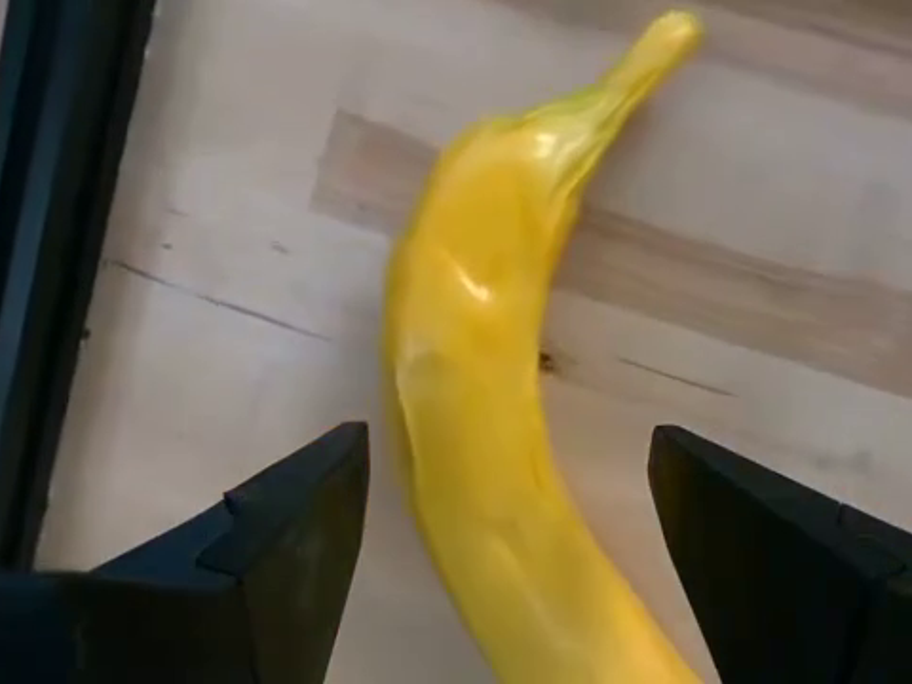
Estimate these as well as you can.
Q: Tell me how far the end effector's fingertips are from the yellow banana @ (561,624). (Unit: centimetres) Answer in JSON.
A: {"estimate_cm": 3.5}
